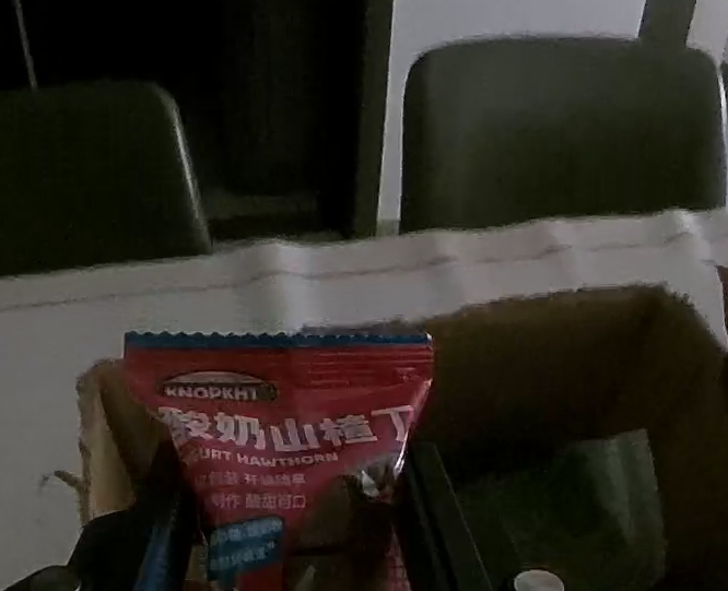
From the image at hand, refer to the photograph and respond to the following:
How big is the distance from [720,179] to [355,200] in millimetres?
948

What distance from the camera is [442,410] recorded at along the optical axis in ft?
0.89

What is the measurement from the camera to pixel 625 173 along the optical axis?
0.60 meters

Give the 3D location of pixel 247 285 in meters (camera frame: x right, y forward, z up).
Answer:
(-0.082, 0.468, 0.007)

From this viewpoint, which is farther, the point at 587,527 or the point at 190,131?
the point at 190,131

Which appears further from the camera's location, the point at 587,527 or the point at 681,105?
the point at 681,105

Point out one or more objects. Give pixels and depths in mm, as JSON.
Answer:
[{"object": "red hawthorn snack packet", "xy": [291, 499], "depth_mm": 104}]

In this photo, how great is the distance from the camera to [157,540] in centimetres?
8.8

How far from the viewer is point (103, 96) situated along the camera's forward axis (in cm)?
44.3

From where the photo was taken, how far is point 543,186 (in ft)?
1.88

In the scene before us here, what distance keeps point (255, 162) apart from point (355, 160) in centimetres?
28.7

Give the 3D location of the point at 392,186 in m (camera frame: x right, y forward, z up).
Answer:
(0.067, 1.511, 0.247)

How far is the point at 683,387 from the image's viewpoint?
0.26 metres

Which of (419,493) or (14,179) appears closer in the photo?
(419,493)

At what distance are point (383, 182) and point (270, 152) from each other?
293 mm

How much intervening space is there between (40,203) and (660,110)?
56.3 cm

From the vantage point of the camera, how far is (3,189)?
1.447 ft

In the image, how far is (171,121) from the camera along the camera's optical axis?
0.46 metres
